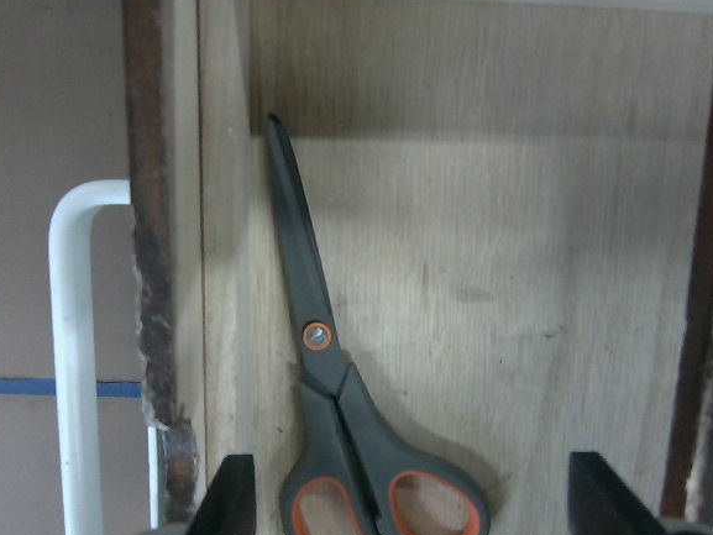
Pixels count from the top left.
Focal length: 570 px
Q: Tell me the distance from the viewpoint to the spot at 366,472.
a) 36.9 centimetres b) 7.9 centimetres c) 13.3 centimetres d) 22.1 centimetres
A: d
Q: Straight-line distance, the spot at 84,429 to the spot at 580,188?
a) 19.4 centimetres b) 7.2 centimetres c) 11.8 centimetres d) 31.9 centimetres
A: a
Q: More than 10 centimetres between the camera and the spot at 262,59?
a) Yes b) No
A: a
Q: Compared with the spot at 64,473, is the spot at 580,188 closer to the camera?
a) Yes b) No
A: b
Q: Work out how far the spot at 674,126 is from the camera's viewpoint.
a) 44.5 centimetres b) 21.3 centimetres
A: b
